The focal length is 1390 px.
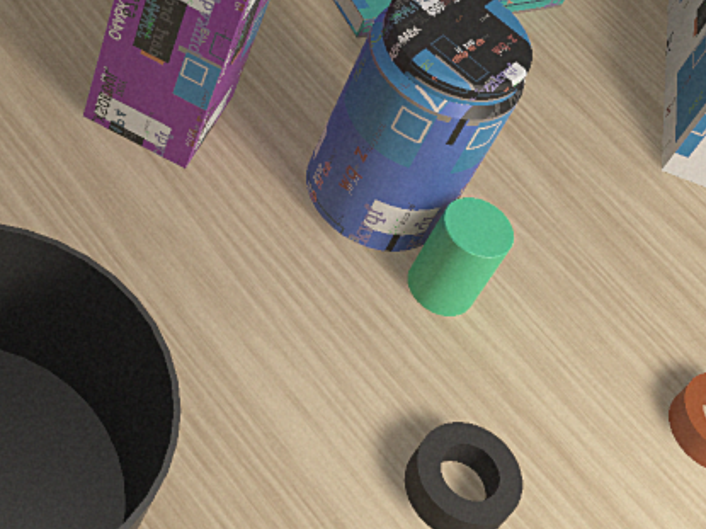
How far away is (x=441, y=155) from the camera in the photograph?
28.70 inches

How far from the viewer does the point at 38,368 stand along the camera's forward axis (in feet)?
2.233

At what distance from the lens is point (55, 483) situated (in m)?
0.648

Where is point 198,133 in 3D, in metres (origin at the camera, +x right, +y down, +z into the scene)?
(-0.085, -0.072, 0.765)

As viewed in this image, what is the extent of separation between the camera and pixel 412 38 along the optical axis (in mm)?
700

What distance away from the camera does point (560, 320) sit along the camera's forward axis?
2.671ft

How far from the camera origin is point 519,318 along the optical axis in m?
0.805

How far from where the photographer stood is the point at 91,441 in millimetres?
667

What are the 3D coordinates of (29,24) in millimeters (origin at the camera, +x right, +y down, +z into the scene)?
(-191, -142, 816)

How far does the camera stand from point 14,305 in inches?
25.65

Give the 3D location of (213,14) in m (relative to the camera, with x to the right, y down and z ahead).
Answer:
(-0.071, -0.127, 0.701)

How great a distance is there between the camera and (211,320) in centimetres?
73.5
